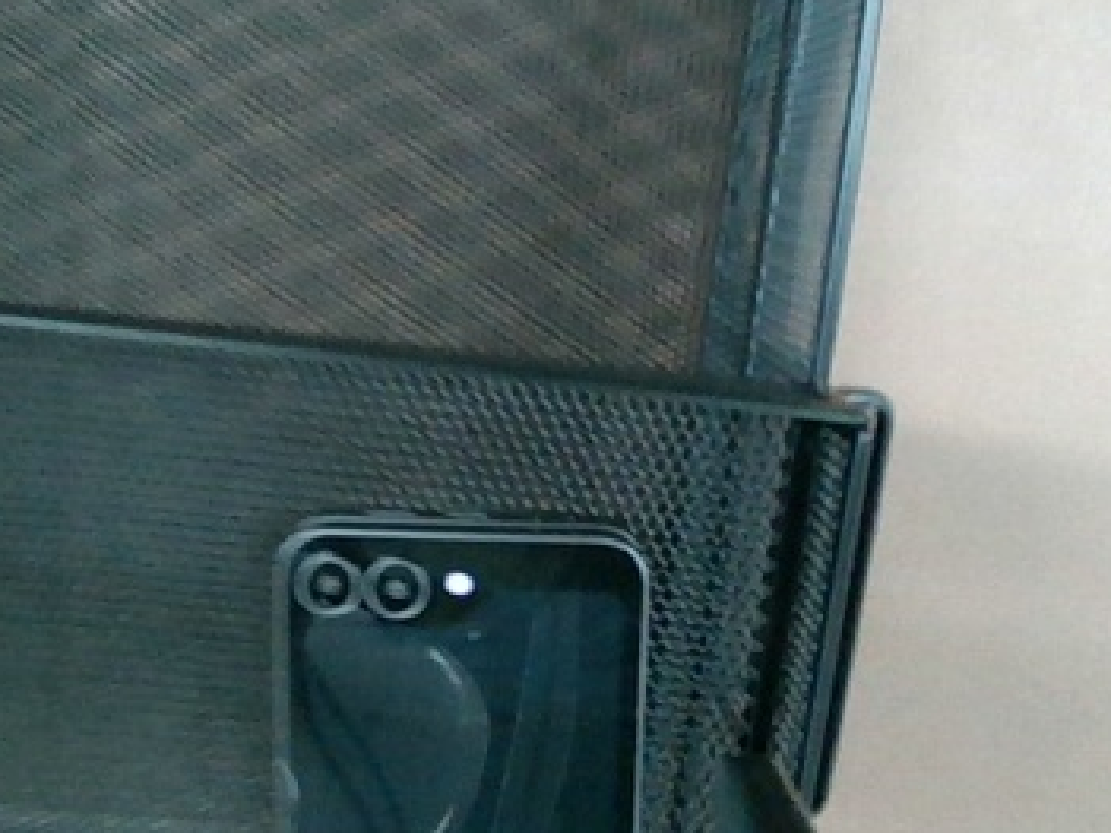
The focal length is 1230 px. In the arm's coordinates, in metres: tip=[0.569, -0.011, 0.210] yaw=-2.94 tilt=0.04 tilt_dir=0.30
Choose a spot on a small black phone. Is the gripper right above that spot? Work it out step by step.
Small black phone: at (466, 720)
Spot straight below the gripper: (399, 602)
Offset right in the picture ~ 0.013 m
Offset up in the picture ~ -0.023 m
Picture right, in the arm's axes = (cos(yaw), sin(yaw)) = (cos(-2.94), sin(-2.94)) = (-0.980, -0.200)
Picture up, in the arm's axes = (-sin(yaw), cos(yaw)) = (0.200, -0.980)
Move = offset right * picture right + offset up * picture up = 0.013 * (-0.980, -0.200) + (-0.023) * (0.200, -0.980) = (-0.017, 0.020) m
Target = tip + move = (0.569, -0.011) + (-0.017, 0.020) = (0.552, 0.009) m
Length of the move = sqrt((-0.017)**2 + 0.020**2) = 0.026 m
Lined up (within 0.02 m)? 0.026 >= 0.02, so no
